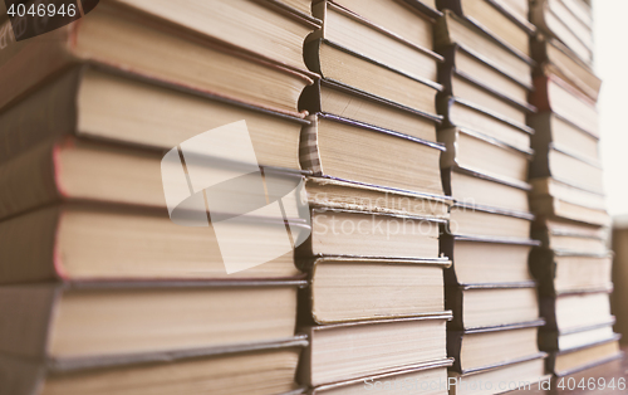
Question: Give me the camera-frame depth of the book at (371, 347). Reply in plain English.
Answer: The estimated depth of the book at (371, 347) from the camera is 517 mm.

